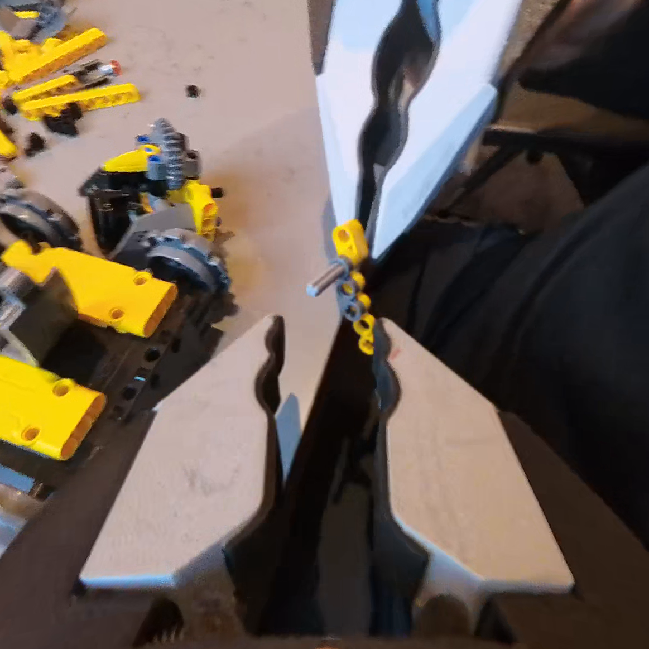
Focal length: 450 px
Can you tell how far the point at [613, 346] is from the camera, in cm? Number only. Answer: 14.2
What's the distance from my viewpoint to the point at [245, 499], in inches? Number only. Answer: 2.9
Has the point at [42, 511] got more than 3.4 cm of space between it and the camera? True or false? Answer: true
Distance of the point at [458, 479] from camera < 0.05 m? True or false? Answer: false
